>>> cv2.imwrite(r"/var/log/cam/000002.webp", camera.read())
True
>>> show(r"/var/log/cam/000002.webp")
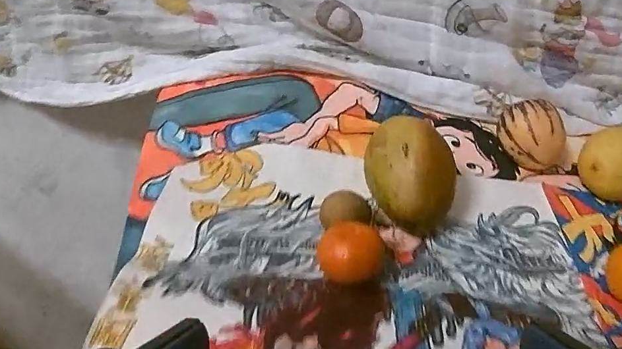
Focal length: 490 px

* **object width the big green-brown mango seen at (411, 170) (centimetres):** 5.2
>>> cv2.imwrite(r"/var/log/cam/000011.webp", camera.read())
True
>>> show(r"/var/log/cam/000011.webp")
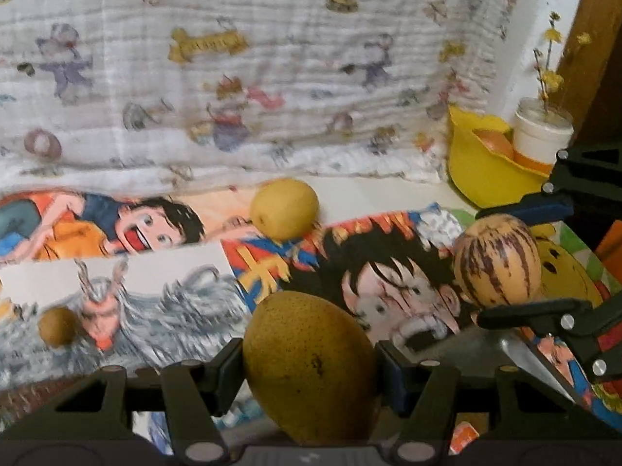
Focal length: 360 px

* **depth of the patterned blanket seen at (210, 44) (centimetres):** 26.2
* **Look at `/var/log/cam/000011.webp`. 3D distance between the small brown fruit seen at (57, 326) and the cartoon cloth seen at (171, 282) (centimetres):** 9.8
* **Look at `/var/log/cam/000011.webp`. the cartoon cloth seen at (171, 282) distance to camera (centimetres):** 26.4
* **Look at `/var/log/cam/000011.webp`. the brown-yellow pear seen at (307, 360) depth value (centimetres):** 12.5
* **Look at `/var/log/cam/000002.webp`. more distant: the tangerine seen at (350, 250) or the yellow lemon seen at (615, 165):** yellow lemon
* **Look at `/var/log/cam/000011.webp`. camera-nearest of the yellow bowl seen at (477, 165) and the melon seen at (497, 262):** melon
